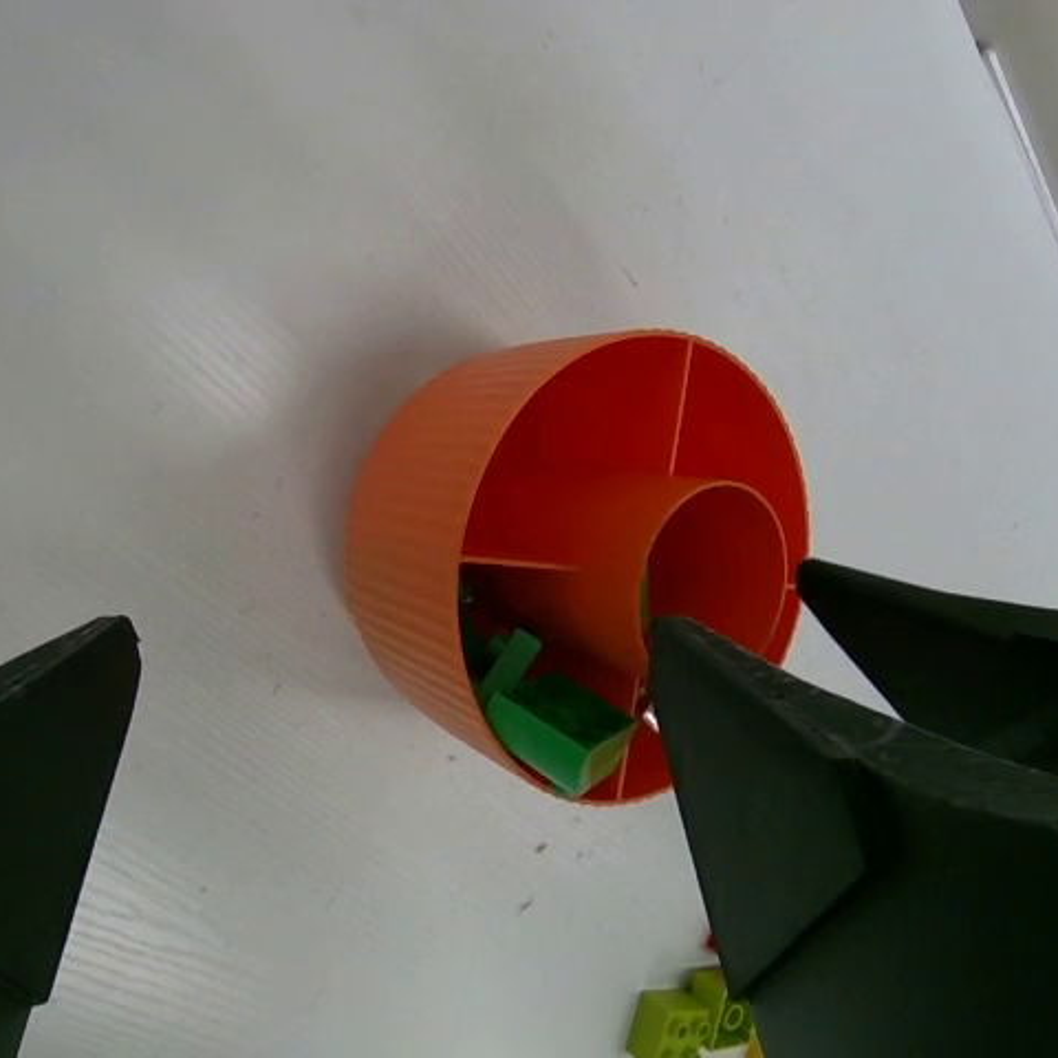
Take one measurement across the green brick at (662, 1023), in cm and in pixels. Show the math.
Actual size ≈ 3.8 cm
Endpoints: (633, 1023), (708, 1023)
Size in the image = 708 − 633 = 75 px
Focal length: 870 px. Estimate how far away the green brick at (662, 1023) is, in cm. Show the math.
Depth = focal length × actual size ÷ size in the image = 870 × 3.8 ÷ 75 = 44.1 cm
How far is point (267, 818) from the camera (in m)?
0.317
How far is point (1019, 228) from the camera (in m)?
0.517
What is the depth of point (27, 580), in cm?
26.6
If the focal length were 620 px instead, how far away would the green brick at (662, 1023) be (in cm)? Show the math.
Depth = focal length × actual size ÷ size in the image = 620 × 3.8 ÷ 75 = 31.4 cm
